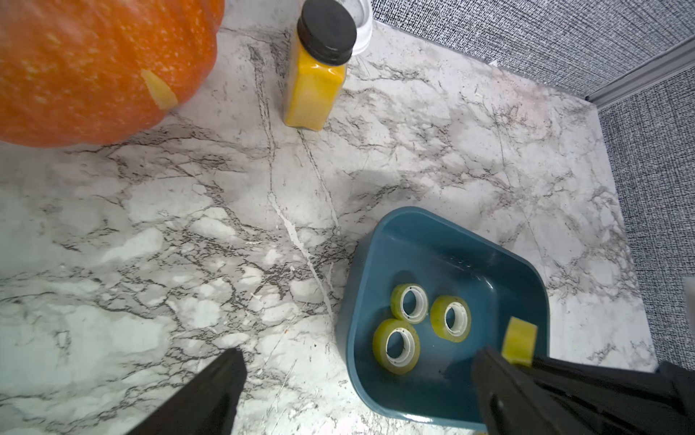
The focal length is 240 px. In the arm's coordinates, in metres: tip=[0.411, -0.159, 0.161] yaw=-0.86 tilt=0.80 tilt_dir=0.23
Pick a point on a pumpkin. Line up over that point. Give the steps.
Pumpkin: at (94, 68)
Going straight down, the gripper lands at: (287, 313)
Error right in the image ≈ -0.116 m
Error up in the image ≈ 0.124 m
Image right, in the arm's axes = (cos(yaw), sin(yaw)) = (cos(-0.86), sin(-0.86)) = (0.652, -0.758)
Image up, in the arm's axes = (-sin(yaw), cos(yaw)) = (0.758, 0.652)
Move = error right * image right + error up * image up = -0.116 * (0.652, -0.758) + 0.124 * (0.758, 0.652) = (0.018, 0.169) m
Target = tip + move = (0.411, -0.159) + (0.018, 0.169) = (0.429, 0.010) m
Length of the move = sqrt(0.018^2 + 0.169^2) = 0.170 m
Lined up already (within 0.02 m)? 0.170 >= 0.02, so no
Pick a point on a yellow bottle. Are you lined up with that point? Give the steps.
Yellow bottle: at (316, 86)
Going straight down, the gripper lands at: (287, 313)
Error right in the image ≈ 0.001 m
Error up in the image ≈ 0.173 m
Image right, in the arm's axes = (cos(yaw), sin(yaw)) = (cos(-0.86), sin(-0.86)) = (0.652, -0.758)
Image up, in the arm's axes = (-sin(yaw), cos(yaw)) = (0.758, 0.652)
Move = error right * image right + error up * image up = 0.001 * (0.652, -0.758) + 0.173 * (0.758, 0.652) = (0.132, 0.112) m
Target = tip + move = (0.411, -0.159) + (0.132, 0.112) = (0.543, -0.047) m
Length of the move = sqrt(0.132^2 + 0.112^2) = 0.173 m
Lined up (within 0.02 m)? 0.173 >= 0.02, so no
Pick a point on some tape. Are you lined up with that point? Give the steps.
Tape: at (520, 339)
Going straight down, the gripper lands at: (287, 313)
Error right in the image ≈ 0.143 m
Error up in the image ≈ -0.011 m
Image right, in the arm's axes = (cos(yaw), sin(yaw)) = (cos(-0.86), sin(-0.86)) = (0.652, -0.758)
Image up, in the arm's axes = (-sin(yaw), cos(yaw)) = (0.758, 0.652)
Move = error right * image right + error up * image up = 0.143 * (0.652, -0.758) + (-0.011) * (0.758, 0.652) = (0.085, -0.116) m
Target = tip + move = (0.411, -0.159) + (0.085, -0.116) = (0.496, -0.275) m
Length of the move = sqrt(0.085^2 + (-0.116)^2) = 0.144 m
Lined up (within 0.02 m)? 0.144 >= 0.02, so no
